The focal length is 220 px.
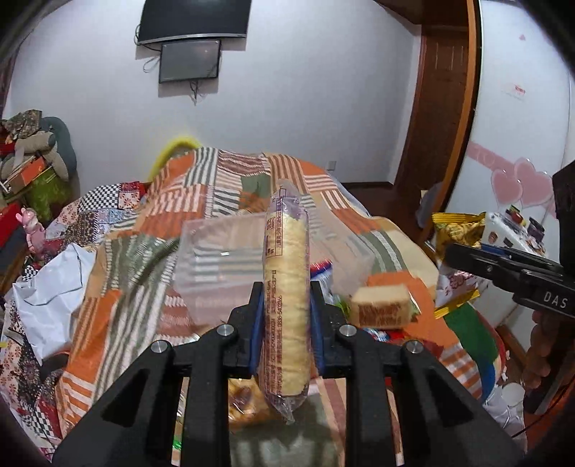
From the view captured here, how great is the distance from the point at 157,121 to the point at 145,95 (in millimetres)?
216

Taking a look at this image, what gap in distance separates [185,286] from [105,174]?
1596mm

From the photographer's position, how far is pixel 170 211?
19.91 inches

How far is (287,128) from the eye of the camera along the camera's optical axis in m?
1.566

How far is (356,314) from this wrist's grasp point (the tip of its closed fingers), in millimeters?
148

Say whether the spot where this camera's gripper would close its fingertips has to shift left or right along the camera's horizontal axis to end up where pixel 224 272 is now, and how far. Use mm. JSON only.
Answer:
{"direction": "left", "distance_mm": 103}

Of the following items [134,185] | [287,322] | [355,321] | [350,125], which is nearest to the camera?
[287,322]

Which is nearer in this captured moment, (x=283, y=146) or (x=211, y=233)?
(x=211, y=233)

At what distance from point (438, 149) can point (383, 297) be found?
2027 mm

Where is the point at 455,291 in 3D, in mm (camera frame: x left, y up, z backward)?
(-129, -46, -130)

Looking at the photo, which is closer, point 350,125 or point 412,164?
point 350,125

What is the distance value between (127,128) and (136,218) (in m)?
1.103

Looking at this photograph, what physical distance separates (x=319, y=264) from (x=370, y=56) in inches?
81.10

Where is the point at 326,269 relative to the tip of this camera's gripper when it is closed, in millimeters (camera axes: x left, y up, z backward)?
(-39, -3, -85)

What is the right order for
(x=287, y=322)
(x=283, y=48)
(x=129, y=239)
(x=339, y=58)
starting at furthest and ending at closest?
1. (x=339, y=58)
2. (x=283, y=48)
3. (x=129, y=239)
4. (x=287, y=322)

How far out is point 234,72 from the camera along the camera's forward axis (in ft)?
3.827

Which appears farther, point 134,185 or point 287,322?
point 134,185

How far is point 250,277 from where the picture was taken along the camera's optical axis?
0.337 m

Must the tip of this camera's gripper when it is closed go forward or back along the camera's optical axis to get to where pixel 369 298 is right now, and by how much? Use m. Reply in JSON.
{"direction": "forward", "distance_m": 0.114}

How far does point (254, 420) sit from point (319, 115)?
1.843 metres

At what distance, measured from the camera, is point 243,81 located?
122.9 centimetres

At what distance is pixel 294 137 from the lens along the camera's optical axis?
163.1 cm

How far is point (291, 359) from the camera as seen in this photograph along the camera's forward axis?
0.090m

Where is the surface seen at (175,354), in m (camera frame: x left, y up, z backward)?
(0.042, -0.045, -0.065)

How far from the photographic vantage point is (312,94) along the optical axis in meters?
1.461

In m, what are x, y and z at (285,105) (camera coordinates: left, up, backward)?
(0.019, 0.937, -1.446)

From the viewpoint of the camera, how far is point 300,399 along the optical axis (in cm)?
8.1
